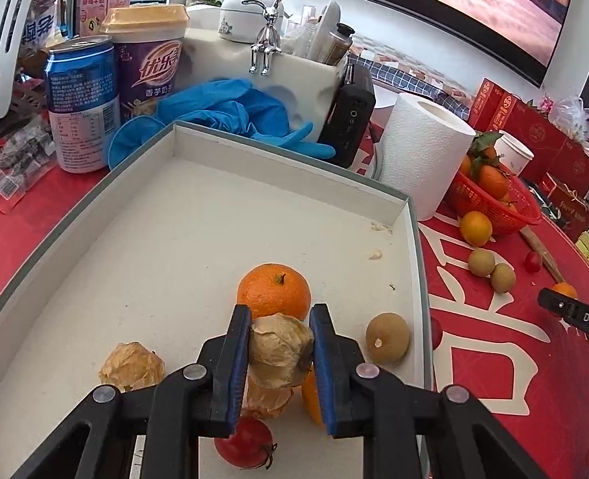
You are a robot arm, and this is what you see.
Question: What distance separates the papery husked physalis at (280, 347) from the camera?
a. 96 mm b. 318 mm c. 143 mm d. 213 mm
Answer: a

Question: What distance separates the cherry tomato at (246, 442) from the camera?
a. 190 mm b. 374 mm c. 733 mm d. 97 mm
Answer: d

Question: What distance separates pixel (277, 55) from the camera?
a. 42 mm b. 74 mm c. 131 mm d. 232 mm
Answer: d

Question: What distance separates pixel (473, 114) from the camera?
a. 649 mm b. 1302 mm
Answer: b

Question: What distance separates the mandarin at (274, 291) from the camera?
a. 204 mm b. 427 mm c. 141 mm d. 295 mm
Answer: c

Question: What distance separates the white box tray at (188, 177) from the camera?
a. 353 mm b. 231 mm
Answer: b

